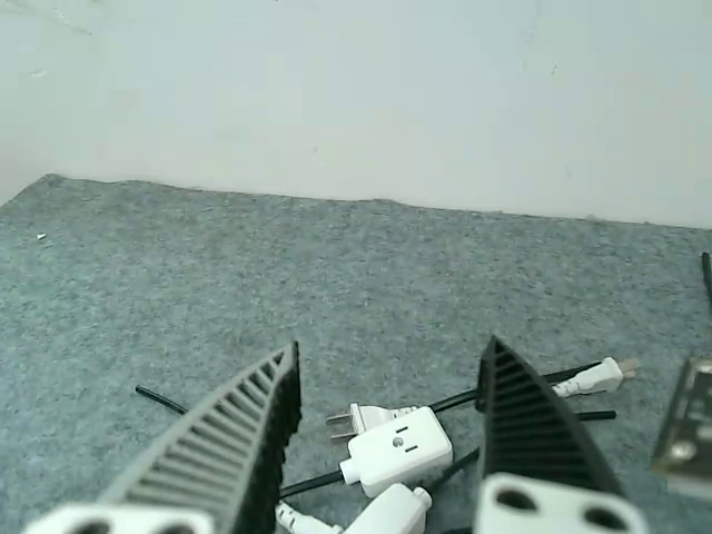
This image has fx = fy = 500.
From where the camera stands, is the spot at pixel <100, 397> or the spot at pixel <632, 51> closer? the spot at pixel <100, 397>
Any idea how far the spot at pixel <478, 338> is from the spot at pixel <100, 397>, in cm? 24.7 centimetres
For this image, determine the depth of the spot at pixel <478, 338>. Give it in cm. 34.1 centimetres
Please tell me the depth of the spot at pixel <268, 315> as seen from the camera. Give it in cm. 36.6 centimetres
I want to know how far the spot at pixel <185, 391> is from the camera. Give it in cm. 31.6 centimetres
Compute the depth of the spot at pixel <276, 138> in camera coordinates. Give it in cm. 46.6 centimetres
